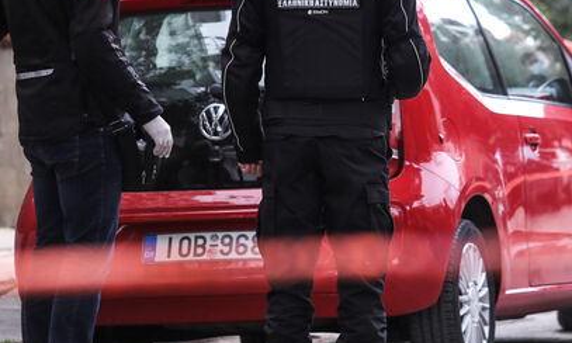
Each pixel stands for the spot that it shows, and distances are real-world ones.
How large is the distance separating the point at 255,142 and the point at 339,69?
0.51 metres

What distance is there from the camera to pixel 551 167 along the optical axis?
16.8 m

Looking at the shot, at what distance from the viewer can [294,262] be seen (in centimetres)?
1209

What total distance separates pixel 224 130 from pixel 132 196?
0.47 metres

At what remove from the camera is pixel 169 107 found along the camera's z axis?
1476cm

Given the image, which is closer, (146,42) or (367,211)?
(367,211)

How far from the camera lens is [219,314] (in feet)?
48.0

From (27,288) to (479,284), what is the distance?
2.32 meters

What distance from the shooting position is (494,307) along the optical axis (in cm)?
1576

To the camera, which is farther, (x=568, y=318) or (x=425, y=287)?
(x=568, y=318)

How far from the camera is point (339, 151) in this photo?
12046mm

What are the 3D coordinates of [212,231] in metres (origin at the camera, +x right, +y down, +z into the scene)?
(-0.28, 0.23, 14.57)

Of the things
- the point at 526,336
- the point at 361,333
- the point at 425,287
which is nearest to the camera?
the point at 361,333

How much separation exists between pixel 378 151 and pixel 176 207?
2.49 meters

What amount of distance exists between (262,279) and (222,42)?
998 millimetres

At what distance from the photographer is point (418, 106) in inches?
576

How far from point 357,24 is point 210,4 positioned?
291 centimetres

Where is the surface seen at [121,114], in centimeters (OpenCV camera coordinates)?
(-58, -20, 1325)

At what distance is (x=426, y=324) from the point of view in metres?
14.9

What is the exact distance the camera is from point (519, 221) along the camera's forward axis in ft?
52.9

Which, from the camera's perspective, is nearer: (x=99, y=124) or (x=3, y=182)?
(x=99, y=124)

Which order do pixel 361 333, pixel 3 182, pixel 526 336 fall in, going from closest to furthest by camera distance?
pixel 361 333, pixel 526 336, pixel 3 182

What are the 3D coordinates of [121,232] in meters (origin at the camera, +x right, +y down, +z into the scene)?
(-0.64, 0.24, 14.69)
